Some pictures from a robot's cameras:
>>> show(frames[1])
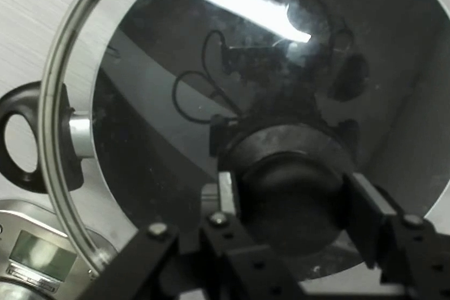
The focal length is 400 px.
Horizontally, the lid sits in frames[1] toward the right.
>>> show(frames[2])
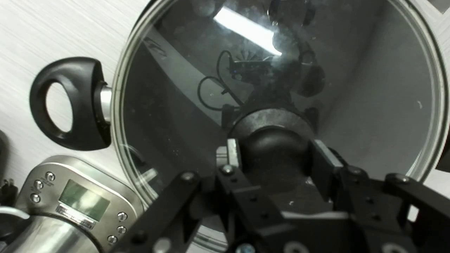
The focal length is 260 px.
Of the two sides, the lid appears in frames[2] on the right.
